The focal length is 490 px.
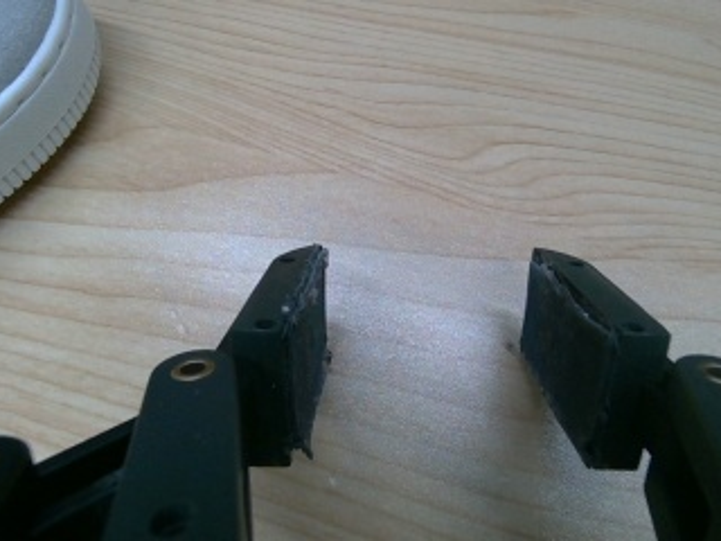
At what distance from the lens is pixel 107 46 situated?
16.3 cm

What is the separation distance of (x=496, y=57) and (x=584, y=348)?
11.8 cm

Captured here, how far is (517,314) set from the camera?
112mm

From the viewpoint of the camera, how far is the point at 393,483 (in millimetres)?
95

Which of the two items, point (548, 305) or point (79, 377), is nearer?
point (548, 305)

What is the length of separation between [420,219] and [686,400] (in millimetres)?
78

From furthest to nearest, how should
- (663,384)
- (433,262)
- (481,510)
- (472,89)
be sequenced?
1. (472,89)
2. (433,262)
3. (481,510)
4. (663,384)

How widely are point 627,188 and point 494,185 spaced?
3.6cm

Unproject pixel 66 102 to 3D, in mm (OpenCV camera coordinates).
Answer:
(-78, -44, 133)

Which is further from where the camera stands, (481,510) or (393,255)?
(393,255)

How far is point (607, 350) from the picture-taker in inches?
2.55

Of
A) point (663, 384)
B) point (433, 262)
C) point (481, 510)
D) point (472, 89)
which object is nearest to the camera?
point (663, 384)

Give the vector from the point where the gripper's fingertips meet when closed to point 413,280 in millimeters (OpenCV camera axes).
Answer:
(-2, -4, 5)

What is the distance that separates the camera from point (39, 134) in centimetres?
12.8

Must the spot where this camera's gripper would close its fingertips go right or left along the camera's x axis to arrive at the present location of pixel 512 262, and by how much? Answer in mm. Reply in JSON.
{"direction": "right", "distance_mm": 22}

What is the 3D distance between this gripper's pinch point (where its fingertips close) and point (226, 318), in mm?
46

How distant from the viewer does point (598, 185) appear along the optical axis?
12.9 centimetres

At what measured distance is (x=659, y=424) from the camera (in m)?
0.063

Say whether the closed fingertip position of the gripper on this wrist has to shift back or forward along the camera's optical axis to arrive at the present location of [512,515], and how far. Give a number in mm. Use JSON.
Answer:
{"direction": "back", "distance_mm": 20}

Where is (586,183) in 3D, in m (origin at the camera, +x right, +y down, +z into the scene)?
(0.062, -0.024, 0.130)

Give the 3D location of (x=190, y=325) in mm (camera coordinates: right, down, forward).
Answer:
(-38, 12, 113)

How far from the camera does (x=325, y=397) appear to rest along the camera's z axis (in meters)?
0.104

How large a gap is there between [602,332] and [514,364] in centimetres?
4.2

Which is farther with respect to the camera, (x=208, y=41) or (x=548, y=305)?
(x=208, y=41)

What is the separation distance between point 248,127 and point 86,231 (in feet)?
0.168

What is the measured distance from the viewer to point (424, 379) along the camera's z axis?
0.344 feet
